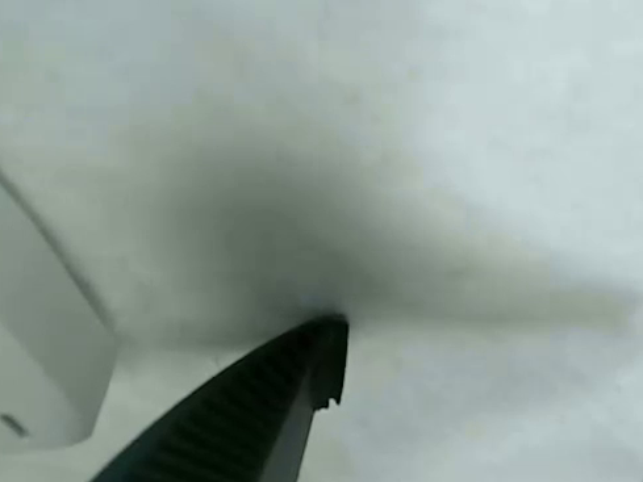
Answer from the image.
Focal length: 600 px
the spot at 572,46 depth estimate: 7 cm
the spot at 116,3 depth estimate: 7 cm
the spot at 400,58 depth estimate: 7 cm
